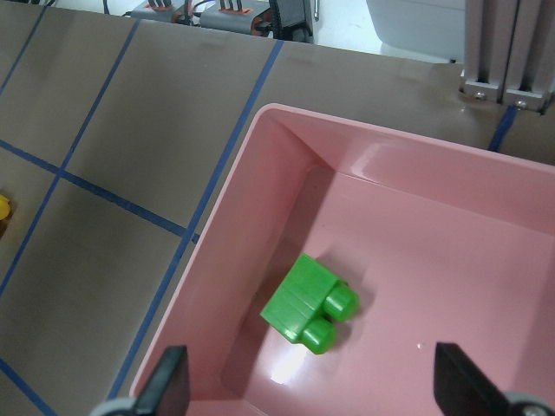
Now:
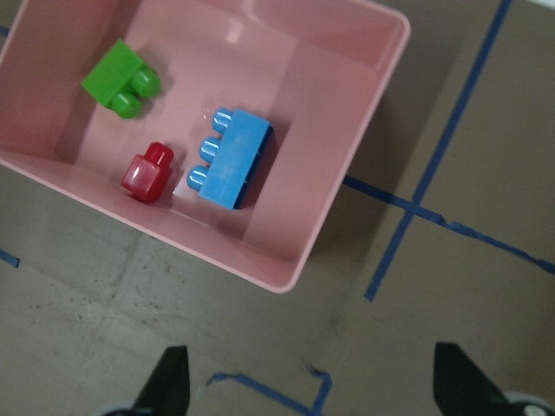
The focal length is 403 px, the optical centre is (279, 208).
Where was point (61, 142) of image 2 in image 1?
[229, 366]
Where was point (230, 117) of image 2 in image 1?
hidden
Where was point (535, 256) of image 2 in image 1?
out of view
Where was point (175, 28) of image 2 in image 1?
[373, 226]
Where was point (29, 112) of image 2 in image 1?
[200, 342]
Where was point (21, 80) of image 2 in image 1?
[196, 309]
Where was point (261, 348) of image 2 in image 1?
out of view
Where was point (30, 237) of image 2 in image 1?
out of view
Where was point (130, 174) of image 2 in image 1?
out of view
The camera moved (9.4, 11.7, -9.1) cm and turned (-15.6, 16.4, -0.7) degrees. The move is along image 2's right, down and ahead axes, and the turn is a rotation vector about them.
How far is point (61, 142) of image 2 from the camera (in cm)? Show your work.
Same point in image 1: (229, 366)
Lens distortion: small
Corrected for the turn = (229, 366) rotated by (15.6, -16.4, 0.7) degrees = (110, 254)
Shift in y = 254 - 142 = 112 px
Pixels from centre = 254 - 208 = 46 px
Depth = (focal length · move down - pixels from centre · move ahead) / shift = (403 · 11.7 - 46 · (-9.1)) / 112 = (4715.1 - (-418.6)) / 112 = 5133.7 / 112 = 45.8 cm
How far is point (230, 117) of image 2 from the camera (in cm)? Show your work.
Same point in image 1: hidden, so can't triangulate
Depth by eye ≈ 40.1 cm
